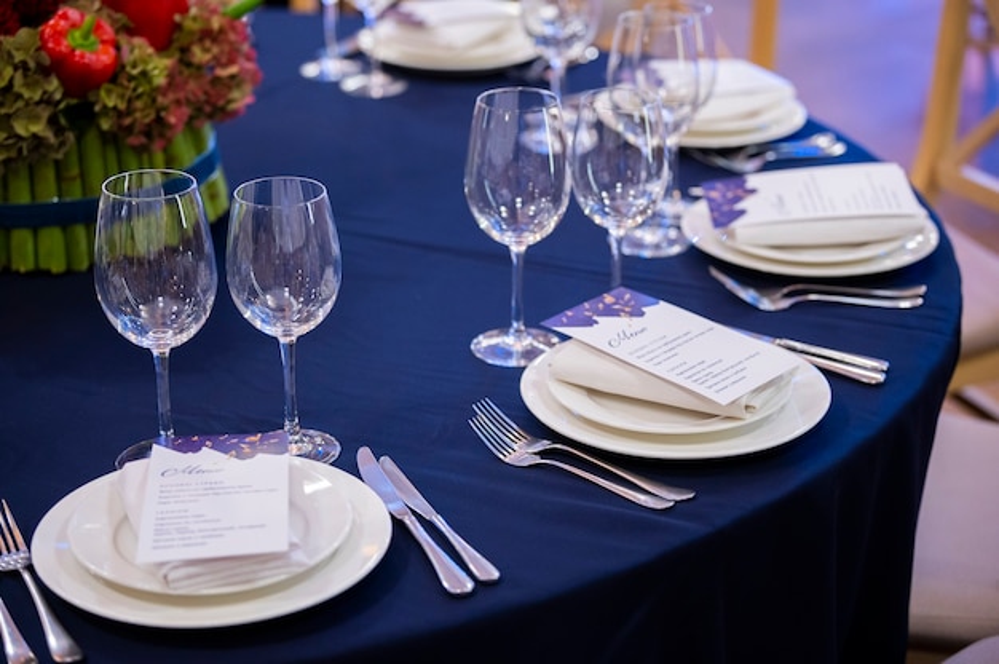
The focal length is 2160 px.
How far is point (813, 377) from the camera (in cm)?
181.2
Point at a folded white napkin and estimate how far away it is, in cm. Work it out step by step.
Pixel: (645, 382)
Edge pixels: (549, 363), (763, 404)
Span in the image = sqrt((763 - 549)^2 + (404 - 363)^2) = 218 px
Physical span ≈ 17.8 cm
Distance = focal length * physical span / span in the image = 2160 * 17.8 / 218 = 176.4 cm
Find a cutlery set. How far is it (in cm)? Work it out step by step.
Pixel: (532, 449)
Edge pixels: (468, 422), (693, 497)
Span in the image = sqrt((693 - 468)^2 + (497 - 422)^2) = 237 px
Physical span ≈ 19.2 cm
Distance = focal length * physical span / span in the image = 2160 * 19.2 / 237 = 175.0 cm
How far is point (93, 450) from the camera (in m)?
1.75
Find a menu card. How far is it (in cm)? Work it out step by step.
Pixel: (674, 345)
Edge pixels: (543, 323), (792, 367)
Span in the image = sqrt((792 - 543)^2 + (367 - 323)^2) = 253 px
Physical span ≈ 21.0 cm
Distance = focal length * physical span / span in the image = 2160 * 21.0 / 253 = 179.3 cm
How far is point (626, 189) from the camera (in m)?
1.94
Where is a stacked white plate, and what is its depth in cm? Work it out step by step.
Pixel: (144, 599)
Edge pixels: (35, 567), (390, 535)
Span in the image = sqrt((390 - 35)^2 + (567 - 535)^2) = 356 px
Physical span ≈ 25.6 cm
Distance = focal length * physical span / span in the image = 2160 * 25.6 / 356 = 155.3 cm
